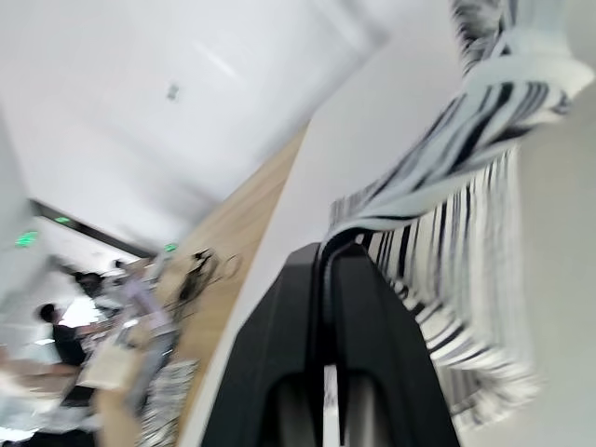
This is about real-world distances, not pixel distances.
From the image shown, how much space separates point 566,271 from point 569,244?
0.02 m

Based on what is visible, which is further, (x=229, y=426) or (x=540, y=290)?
(x=540, y=290)

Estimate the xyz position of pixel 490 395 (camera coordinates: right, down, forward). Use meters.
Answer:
(0.118, 0.101, 0.183)

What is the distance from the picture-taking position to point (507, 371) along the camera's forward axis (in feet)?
0.59

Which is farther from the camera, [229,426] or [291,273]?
[291,273]

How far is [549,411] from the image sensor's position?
0.16 meters

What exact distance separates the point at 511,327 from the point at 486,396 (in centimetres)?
4.9

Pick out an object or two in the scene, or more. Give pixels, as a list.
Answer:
- T-shirt (419, 214)

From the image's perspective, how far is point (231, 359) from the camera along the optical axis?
0.193ft

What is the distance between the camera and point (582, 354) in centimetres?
16.9

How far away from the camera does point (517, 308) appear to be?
197mm

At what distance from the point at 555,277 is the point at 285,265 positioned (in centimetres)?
22.1

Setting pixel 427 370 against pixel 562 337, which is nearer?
pixel 427 370

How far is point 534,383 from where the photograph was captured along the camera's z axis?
0.18m

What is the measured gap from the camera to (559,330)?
0.18 meters

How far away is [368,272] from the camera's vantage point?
0.233 ft

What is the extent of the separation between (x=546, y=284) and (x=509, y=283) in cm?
2.2

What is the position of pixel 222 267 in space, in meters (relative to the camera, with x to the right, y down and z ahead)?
(-0.230, 0.077, 0.749)
